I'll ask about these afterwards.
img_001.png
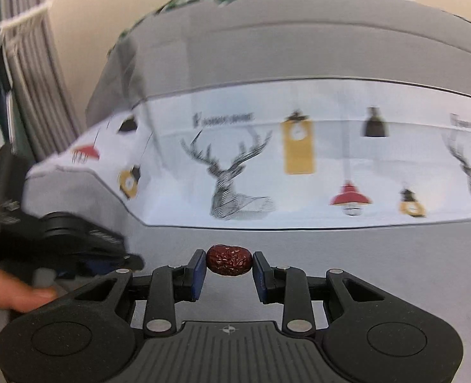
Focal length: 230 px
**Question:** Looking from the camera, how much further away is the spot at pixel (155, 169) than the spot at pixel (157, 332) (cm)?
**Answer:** Approximately 49 cm

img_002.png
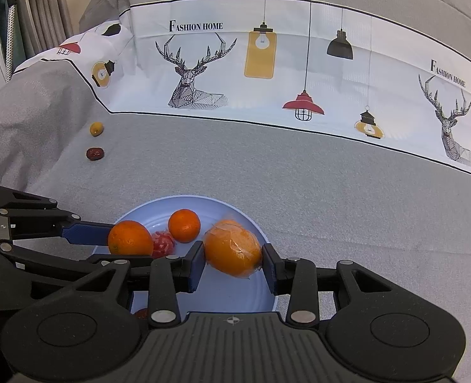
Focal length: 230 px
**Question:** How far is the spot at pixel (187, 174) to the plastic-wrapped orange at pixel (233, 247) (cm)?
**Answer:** Approximately 22 cm

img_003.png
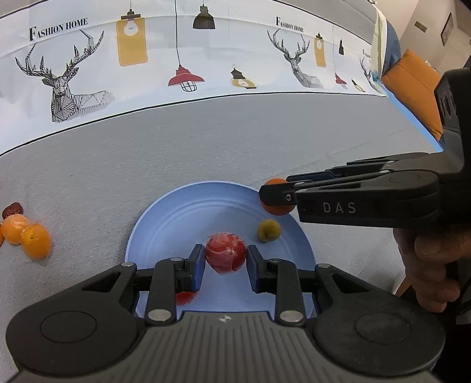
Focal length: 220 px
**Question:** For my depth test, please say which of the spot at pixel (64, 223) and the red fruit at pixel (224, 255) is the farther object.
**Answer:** The spot at pixel (64, 223)

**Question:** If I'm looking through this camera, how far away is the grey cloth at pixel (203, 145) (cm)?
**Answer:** Approximately 33 cm

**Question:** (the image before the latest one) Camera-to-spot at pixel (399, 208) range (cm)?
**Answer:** Approximately 29 cm

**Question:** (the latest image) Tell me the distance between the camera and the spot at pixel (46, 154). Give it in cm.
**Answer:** Approximately 24 cm

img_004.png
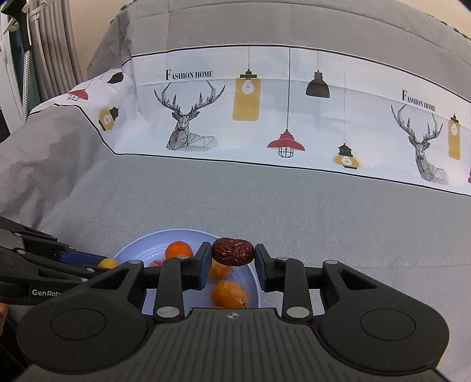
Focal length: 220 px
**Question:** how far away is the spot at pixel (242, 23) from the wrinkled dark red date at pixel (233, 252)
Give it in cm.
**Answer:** Approximately 54 cm

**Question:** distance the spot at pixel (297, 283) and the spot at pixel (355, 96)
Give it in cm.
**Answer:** Approximately 52 cm

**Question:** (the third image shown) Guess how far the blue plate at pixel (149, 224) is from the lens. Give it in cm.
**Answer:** Approximately 22 cm

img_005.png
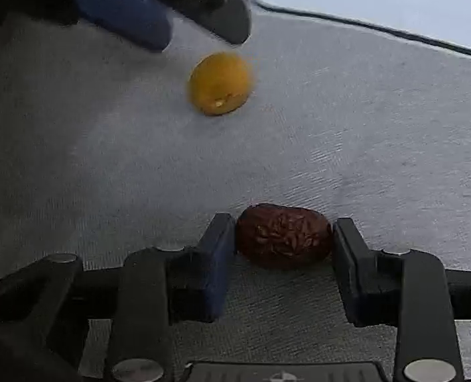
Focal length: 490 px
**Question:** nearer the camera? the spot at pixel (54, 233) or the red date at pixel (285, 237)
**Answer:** The red date at pixel (285, 237)

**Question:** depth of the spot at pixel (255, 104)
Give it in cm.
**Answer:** Approximately 23 cm

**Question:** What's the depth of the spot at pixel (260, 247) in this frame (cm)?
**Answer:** Approximately 14 cm

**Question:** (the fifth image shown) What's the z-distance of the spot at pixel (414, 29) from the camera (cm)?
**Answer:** Approximately 24 cm

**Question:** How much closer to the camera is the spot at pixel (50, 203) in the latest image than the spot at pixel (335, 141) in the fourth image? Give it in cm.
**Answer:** 24 cm

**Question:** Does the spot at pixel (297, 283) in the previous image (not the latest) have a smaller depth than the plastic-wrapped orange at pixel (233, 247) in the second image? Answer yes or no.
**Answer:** Yes

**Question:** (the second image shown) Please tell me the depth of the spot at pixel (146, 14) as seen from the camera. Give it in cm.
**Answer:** Approximately 43 cm

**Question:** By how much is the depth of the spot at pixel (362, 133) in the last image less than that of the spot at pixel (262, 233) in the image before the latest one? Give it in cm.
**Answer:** 11 cm

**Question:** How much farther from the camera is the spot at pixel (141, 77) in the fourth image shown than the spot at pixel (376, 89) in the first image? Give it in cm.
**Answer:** 11 cm

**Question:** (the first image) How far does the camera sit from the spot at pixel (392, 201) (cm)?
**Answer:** Approximately 40 cm

